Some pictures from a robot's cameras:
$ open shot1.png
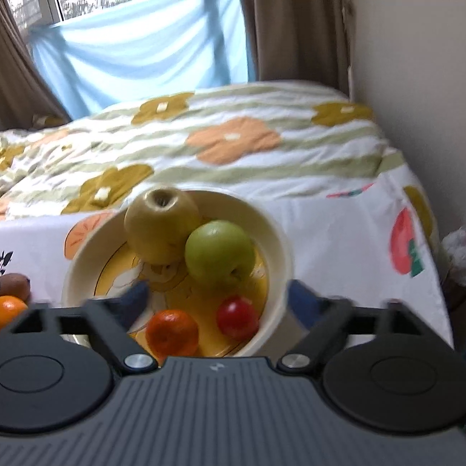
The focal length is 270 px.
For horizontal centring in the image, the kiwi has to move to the right.
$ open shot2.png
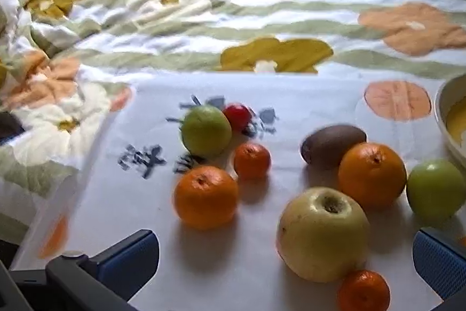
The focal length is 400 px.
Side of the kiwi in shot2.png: right.
